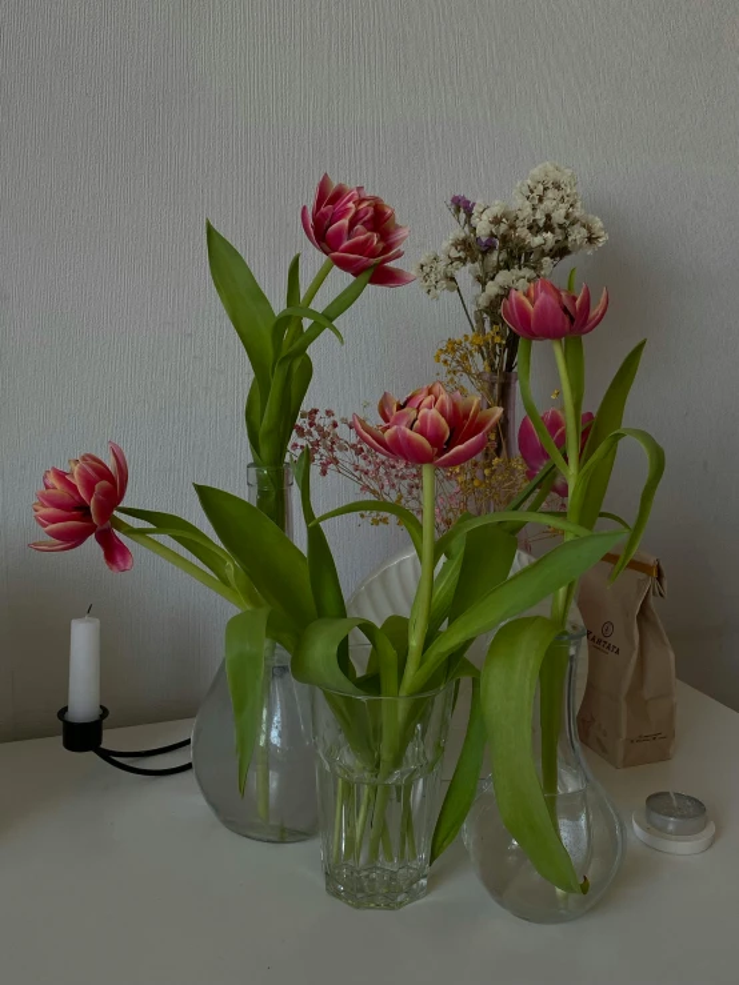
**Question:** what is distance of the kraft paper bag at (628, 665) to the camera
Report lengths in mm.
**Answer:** 1140 mm

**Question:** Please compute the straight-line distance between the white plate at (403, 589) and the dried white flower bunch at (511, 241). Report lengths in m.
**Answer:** 0.262 m

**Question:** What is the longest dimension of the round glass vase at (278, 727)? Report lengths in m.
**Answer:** 0.241 m

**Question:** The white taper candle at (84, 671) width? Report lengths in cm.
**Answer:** 2.0 cm

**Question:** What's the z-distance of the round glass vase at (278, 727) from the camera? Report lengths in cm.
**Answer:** 102.6 cm

